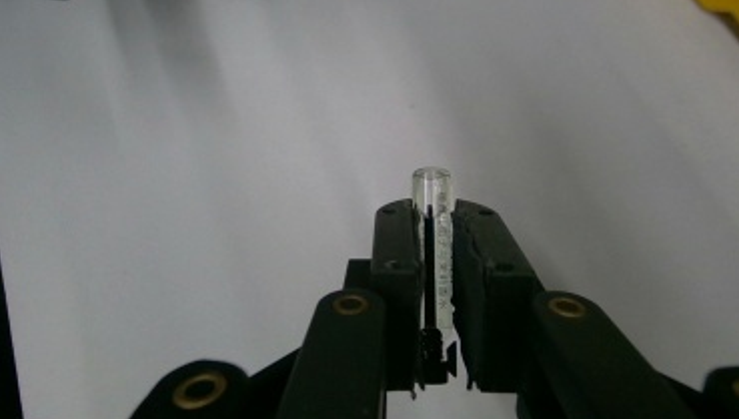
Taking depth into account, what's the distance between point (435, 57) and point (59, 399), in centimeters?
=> 19.4cm.
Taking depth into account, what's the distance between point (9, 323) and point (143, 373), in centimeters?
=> 7.1cm.
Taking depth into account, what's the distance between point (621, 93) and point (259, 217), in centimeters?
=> 15.1cm.
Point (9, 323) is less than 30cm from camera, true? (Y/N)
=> Y.
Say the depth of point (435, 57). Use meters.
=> 0.182m.
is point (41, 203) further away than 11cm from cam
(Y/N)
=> Y.
